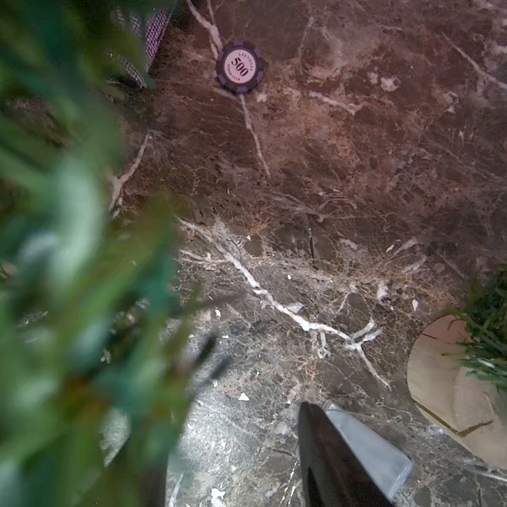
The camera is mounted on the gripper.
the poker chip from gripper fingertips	25.0 cm.
